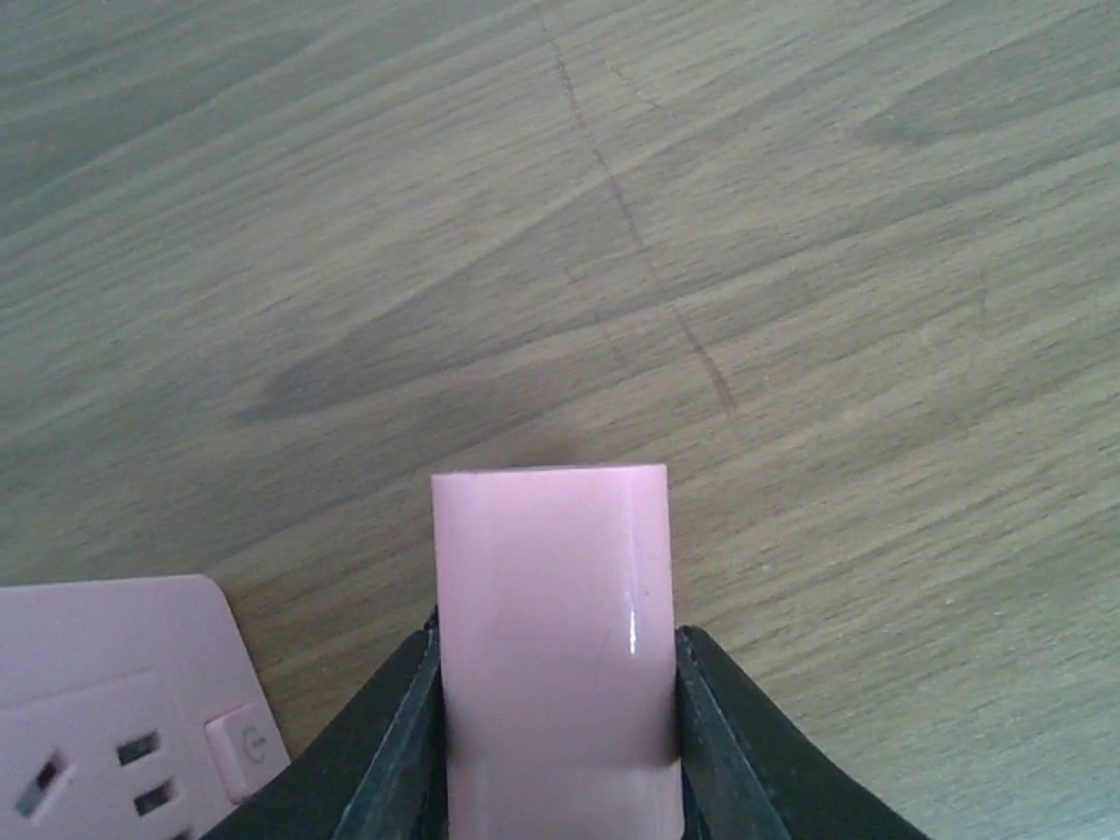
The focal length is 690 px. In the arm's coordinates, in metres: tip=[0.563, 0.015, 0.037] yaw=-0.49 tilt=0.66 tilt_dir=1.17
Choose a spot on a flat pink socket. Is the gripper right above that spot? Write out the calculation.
Flat pink socket: at (97, 700)
Spot straight below the gripper: (562, 673)
Error right in the image ≈ -0.056 m
Error up in the image ≈ -0.001 m
Image right, in the arm's axes = (cos(yaw), sin(yaw)) = (cos(-0.49), sin(-0.49)) = (0.882, -0.471)
Image up, in the arm's axes = (-sin(yaw), cos(yaw)) = (0.471, 0.882)
Move = error right × image right + error up × image up = -0.056 × (0.882, -0.471) + (-0.001) × (0.471, 0.882) = (-0.050, 0.025) m
Target = tip + move = (0.563, 0.015) + (-0.050, 0.025) = (0.513, 0.040) m
Distance to move = √((-0.050)² + 0.025²) = 0.056 m
Lined up (within 0.02 m)? 0.056 ≥ 0.02, so no
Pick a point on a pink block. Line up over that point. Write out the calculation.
Pink block: at (552, 578)
Spot straight below the gripper: (562, 673)
Error right in the image ≈ 0.000 m
Error up in the image ≈ 0.013 m
Image right, in the arm's axes = (cos(yaw), sin(yaw)) = (cos(-0.49), sin(-0.49)) = (0.882, -0.471)
Image up, in the arm's axes = (-sin(yaw), cos(yaw)) = (0.471, 0.882)
Move = error right × image right + error up × image up = 0.000 × (0.882, -0.471) + 0.013 × (0.471, 0.882) = (0.006, 0.011) m
Target = tip + move = (0.563, 0.015) + (0.006, 0.011) = (0.569, 0.026) m
Distance to move = √(0.006² + 0.011²) = 0.013 m
Lined up before moving (within 0.02 m)? 0.013 < 0.02, so yes
